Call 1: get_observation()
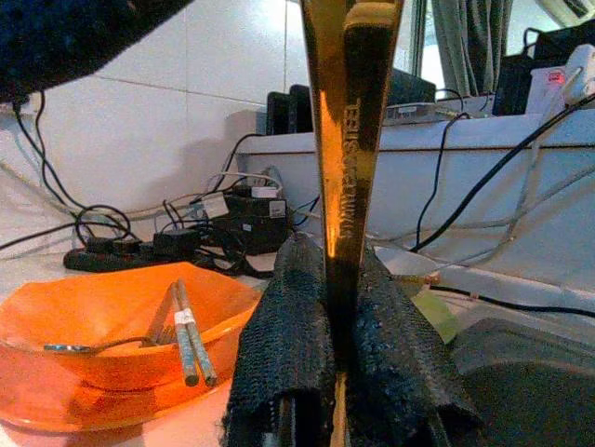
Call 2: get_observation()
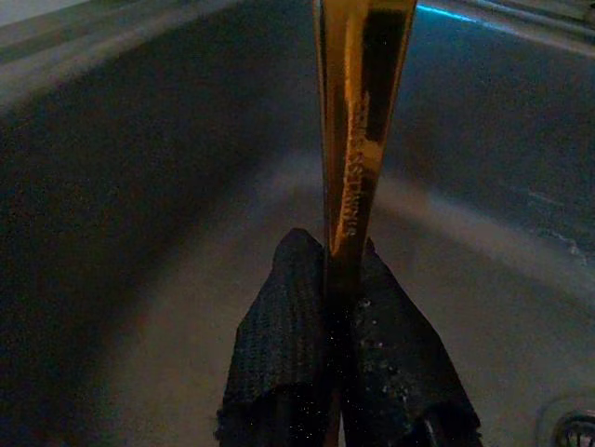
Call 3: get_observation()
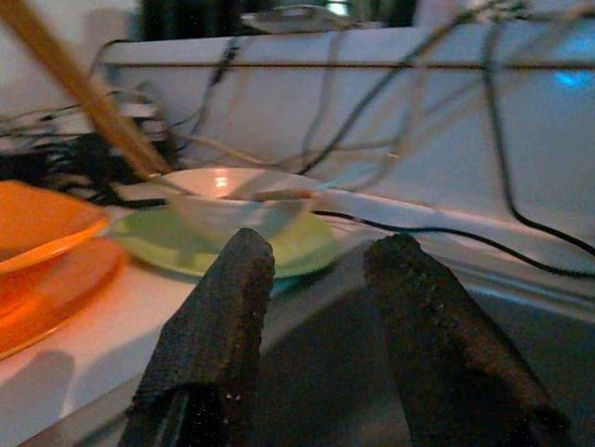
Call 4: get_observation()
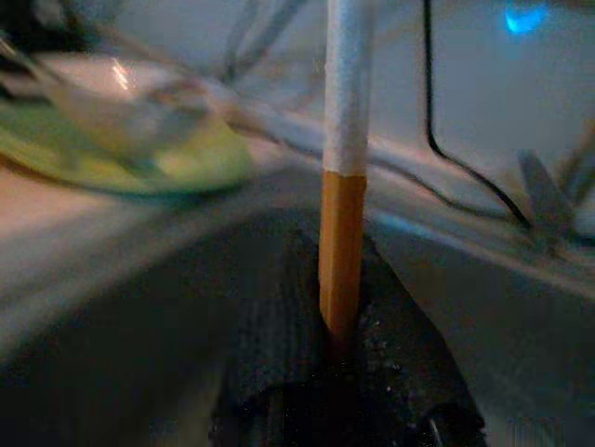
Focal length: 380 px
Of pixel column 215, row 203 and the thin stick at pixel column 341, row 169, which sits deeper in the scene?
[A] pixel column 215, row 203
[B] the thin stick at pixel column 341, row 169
[A] pixel column 215, row 203
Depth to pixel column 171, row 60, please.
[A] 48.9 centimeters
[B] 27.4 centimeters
[A] 48.9 centimeters
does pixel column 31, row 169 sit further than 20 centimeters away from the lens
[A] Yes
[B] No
[A] Yes
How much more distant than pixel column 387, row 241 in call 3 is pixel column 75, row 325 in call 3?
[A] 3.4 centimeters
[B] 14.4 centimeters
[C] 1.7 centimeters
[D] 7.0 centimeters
[B] 14.4 centimeters
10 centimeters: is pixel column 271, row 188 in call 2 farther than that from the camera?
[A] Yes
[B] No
[A] Yes
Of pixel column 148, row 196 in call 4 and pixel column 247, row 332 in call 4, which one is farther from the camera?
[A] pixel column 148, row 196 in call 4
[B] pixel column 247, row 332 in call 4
[A] pixel column 148, row 196 in call 4
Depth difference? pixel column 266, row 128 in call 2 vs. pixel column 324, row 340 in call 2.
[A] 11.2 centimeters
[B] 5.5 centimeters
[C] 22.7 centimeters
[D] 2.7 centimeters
[C] 22.7 centimeters
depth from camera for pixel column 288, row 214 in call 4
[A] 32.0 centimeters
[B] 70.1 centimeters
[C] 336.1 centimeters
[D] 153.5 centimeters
[A] 32.0 centimeters
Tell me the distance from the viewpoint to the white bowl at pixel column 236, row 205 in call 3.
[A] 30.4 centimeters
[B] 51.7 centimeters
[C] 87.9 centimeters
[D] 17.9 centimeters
[A] 30.4 centimeters
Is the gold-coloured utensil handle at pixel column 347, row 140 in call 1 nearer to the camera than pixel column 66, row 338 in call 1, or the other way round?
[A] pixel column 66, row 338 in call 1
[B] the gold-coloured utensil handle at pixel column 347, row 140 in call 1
[B] the gold-coloured utensil handle at pixel column 347, row 140 in call 1
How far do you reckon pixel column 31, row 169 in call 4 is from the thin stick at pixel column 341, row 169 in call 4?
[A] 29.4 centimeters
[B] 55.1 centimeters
[A] 29.4 centimeters
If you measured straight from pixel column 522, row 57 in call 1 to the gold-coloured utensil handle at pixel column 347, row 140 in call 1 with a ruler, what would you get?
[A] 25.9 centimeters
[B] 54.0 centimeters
[B] 54.0 centimeters
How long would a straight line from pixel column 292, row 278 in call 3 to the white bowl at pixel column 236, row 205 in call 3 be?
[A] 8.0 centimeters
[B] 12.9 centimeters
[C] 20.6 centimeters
[A] 8.0 centimeters
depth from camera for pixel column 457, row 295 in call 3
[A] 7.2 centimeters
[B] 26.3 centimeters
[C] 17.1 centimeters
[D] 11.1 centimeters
[A] 7.2 centimeters
